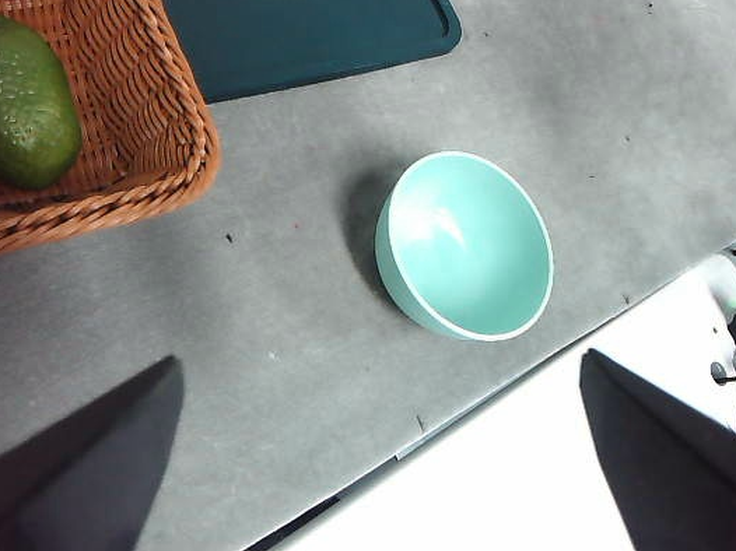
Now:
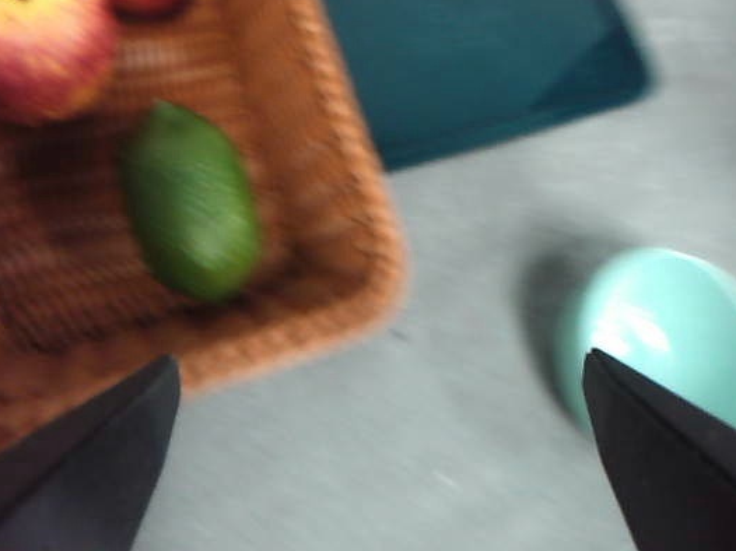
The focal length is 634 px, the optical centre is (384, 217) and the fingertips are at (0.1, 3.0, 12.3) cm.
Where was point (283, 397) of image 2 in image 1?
[114, 288]
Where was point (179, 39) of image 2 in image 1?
out of view
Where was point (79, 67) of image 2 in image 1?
out of view
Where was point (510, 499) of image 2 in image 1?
[333, 371]
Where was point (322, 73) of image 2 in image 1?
out of view
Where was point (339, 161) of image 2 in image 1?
[153, 66]
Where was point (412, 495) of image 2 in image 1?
[241, 370]
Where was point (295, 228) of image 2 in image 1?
[117, 136]
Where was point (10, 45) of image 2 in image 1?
out of view
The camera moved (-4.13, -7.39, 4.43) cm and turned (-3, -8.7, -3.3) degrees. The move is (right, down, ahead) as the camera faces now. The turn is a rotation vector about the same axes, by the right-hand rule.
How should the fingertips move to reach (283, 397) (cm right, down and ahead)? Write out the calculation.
Same point in image 1: (114, 288)
Lens distortion: small
Corrected for the turn = (114, 288) rotated by (3, 8.7, 3.3) degrees = (220, 240)
Disparity in y = 240 - 397 = -157 px
Pixels from centre = 240 - 217 = 23 px
Depth = (focal length * move down - pixels from centre * move ahead) / disparity = (634 * (-7.39) - 23 * 4.43) / (-157) = (-4685.26 - 101.89) / (-157) = -4787.15 / (-157) = 30.5 cm
Right of the camera = (x - centre x) * depth / focal length = (283 - 384) * 30.5 / 634 = -4.9 cm
Down from the camera = (y - centre y) * depth / focal length = (397 - 217) * 30.5 / 634 = 8.7 cm
From the fingertips = (right, down, depth) - fingertips = (-4.9, 8.7, 30.5) - (0.1, 3.0, 12.3) = (-5.0, 5.7, 18.2) cm
Would closing now pinch that exact spot? no
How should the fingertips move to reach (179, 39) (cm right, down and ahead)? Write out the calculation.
Same point in image 1: out of view, so can't triangulate
Estimated depth ~ 33.2 cm
Right of the camera = (x - centre x) * depth / focal length = (179 - 384) * 33.2 / 634 = -10.7 cm
Down from the camera = (y - centre y) * depth / focal length = (39 - 217) * 33.2 / 634 = -9.3 cm
From the fingertips = (right, down, depth) - fingertips = (-10.7, -9.3, 33.2) - (0.1, 3.0, 12.3) = (-10.8, -12.3, 20.9) cm
Would closing now pinch that exact spot? no
